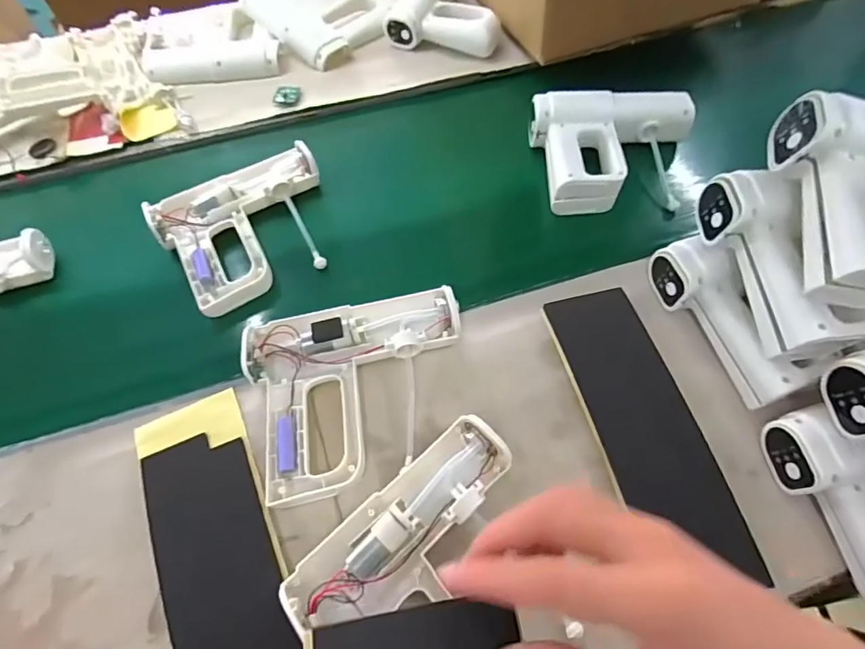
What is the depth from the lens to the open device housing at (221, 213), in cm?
61.7
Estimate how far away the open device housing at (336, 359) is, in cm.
48.0
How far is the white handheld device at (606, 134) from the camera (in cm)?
64.2
